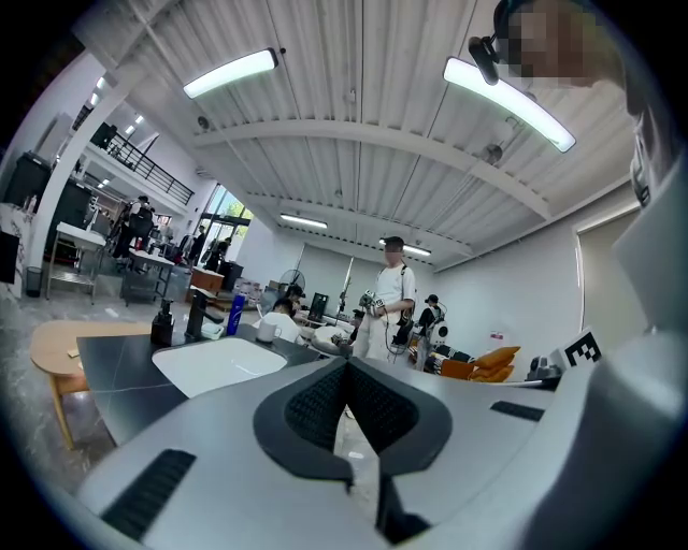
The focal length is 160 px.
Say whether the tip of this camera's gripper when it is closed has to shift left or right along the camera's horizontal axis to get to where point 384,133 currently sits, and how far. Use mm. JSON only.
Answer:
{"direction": "right", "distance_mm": 400}

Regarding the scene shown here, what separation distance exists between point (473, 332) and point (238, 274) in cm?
625.2

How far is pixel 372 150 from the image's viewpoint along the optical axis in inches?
66.92

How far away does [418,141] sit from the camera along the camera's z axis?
131.0 centimetres

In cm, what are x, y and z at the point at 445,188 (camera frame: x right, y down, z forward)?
(141.0, -123.8, 190.1)

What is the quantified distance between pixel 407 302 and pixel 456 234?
251.4cm

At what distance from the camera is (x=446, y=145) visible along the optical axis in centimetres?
128.1

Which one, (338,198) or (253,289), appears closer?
(338,198)

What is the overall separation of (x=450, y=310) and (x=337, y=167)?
4059mm

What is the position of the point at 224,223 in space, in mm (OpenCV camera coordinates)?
(-4086, -1790, 4632)

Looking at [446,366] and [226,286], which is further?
[226,286]

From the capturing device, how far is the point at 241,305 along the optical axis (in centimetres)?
66.3

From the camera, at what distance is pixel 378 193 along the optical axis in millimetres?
2503

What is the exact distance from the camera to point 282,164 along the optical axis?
232.4 cm

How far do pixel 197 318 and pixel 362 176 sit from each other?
8.336 feet

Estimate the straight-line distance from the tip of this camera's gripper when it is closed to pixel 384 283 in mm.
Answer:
1507

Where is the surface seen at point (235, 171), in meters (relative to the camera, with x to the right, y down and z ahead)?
(-2.206, -2.143, 2.593)

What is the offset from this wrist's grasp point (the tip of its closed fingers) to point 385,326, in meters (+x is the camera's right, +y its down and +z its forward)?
(0.365, 0.402, 1.326)

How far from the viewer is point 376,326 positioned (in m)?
1.459

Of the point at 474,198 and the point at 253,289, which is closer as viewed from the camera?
the point at 474,198

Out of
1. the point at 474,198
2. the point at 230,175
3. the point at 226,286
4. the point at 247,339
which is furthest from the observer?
the point at 226,286

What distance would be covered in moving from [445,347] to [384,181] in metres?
3.659

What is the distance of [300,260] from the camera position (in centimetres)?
470.7

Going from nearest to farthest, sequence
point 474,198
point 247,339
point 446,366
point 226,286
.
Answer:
point 247,339, point 474,198, point 446,366, point 226,286

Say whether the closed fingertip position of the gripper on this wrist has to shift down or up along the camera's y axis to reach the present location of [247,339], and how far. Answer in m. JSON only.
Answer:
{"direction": "down", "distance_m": 0.236}

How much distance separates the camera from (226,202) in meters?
4.671

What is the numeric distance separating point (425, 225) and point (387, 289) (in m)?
2.188
